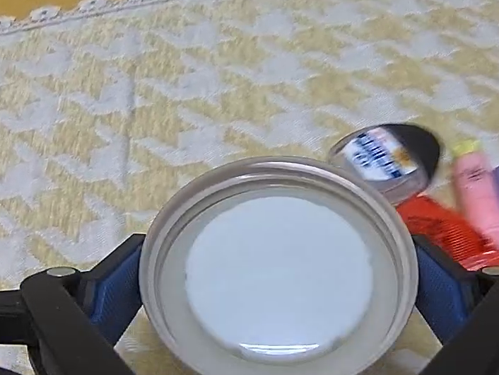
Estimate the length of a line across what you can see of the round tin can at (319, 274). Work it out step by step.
Physical span ≈ 7.0 cm
Edge pixels: (139, 274), (417, 274)
Span in the image = 417 − 139 = 278 px
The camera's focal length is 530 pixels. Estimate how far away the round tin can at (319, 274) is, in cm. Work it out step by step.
Depth = focal length × physical span / span in the image = 530 × 7.0 / 278 = 13.3 cm
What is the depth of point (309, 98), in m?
0.271
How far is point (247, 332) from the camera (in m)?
0.125
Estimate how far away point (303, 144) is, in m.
0.249
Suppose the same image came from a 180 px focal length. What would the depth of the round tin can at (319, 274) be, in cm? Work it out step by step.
Depth = focal length × physical span / span in the image = 180 × 7.0 / 278 = 4.5 cm
